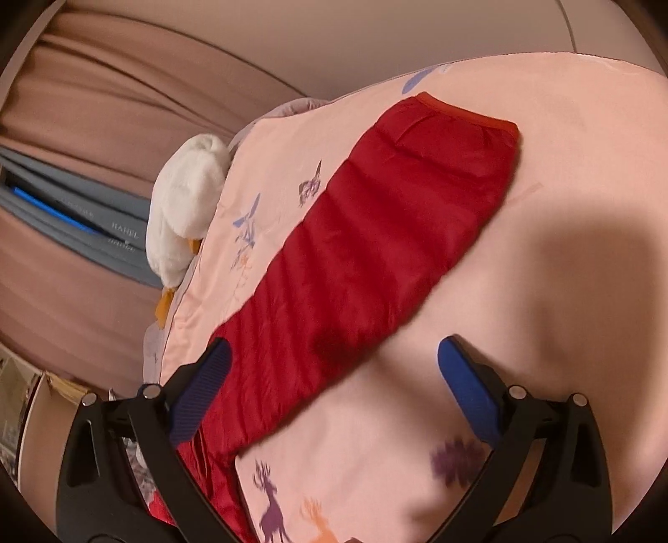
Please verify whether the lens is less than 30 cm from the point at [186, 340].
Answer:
no
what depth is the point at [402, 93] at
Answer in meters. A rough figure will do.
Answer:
0.19 m
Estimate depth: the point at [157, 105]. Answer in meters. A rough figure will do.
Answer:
0.83 m
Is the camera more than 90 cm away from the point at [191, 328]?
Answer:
no
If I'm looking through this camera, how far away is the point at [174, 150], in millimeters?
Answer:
981 mm
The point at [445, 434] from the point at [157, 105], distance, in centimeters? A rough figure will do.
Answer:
144 cm
